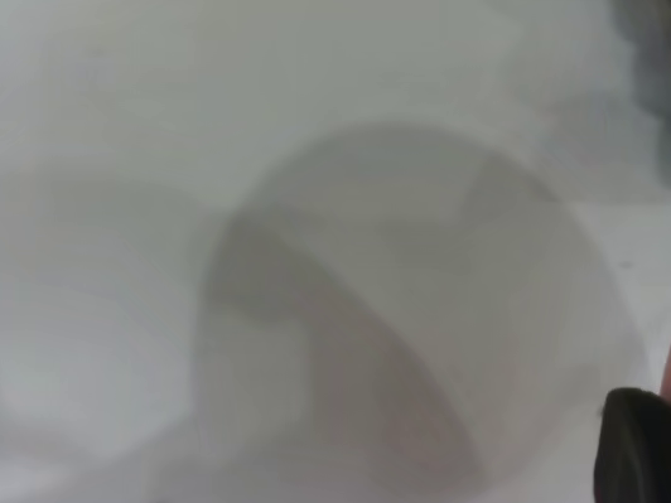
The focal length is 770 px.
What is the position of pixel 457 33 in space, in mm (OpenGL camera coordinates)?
(44, 80, -284)

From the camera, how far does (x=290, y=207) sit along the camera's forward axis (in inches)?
9.03

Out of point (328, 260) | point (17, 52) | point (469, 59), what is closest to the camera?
point (17, 52)

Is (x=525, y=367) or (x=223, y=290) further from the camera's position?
(x=525, y=367)

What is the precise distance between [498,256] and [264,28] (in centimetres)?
11.2

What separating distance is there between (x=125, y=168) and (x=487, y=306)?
0.131 metres

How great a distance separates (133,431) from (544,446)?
5.82 inches

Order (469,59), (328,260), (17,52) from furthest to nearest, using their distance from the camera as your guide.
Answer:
(469,59)
(328,260)
(17,52)

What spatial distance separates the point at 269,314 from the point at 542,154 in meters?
0.138

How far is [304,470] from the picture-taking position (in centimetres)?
21.5

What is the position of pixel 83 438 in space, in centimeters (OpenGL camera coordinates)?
(-5.9, -4.4, -18.4)

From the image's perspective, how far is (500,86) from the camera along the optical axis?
29.2 centimetres

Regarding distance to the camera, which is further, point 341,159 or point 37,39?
point 341,159

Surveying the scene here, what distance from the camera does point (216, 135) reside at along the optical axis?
0.220m

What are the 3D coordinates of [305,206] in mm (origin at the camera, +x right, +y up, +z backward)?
(-9, 14, -233)

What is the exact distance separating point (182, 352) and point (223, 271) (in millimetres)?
25

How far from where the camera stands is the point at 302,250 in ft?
0.750

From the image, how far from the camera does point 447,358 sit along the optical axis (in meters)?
0.252

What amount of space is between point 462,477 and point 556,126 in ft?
0.470

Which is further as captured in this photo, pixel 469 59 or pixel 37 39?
pixel 469 59

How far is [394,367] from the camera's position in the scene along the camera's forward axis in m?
0.239

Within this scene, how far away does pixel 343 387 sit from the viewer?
0.228 metres

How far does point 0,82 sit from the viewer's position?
0.189 metres
